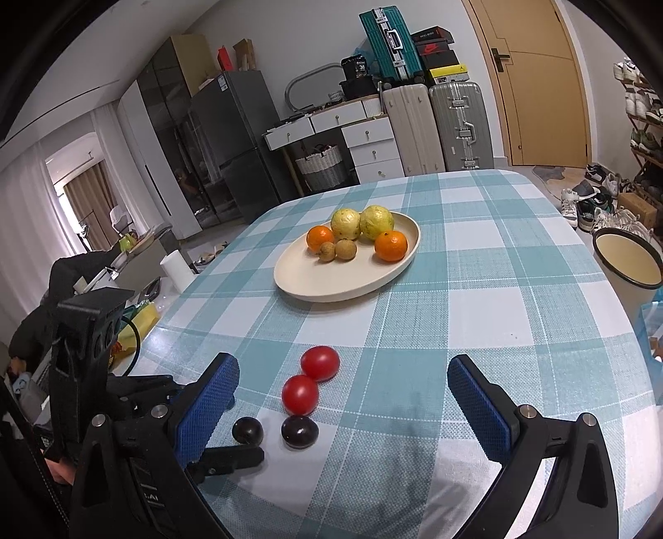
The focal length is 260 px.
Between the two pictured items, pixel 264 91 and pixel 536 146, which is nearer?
pixel 536 146

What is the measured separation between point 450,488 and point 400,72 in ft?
6.075

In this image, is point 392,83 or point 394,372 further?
point 392,83

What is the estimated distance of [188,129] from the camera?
6.017 feet

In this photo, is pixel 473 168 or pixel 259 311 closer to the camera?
pixel 259 311

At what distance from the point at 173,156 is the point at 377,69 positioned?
2.260 meters

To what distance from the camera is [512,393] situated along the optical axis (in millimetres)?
140

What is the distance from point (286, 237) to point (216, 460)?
425 millimetres

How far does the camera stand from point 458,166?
143.0 centimetres

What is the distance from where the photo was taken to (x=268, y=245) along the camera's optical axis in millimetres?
486

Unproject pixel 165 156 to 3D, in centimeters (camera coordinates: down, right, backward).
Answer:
(-147.0, -200.8, -207.1)

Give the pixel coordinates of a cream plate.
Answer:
[332, 286]

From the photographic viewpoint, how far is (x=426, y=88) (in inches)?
46.48

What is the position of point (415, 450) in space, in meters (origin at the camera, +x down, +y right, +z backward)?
(0.107, 0.047, -0.138)

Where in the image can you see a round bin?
[628,259]

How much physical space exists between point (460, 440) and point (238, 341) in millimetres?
255

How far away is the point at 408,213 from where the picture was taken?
0.406m

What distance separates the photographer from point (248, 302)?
13.64 inches

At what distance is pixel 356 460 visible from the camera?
144 millimetres
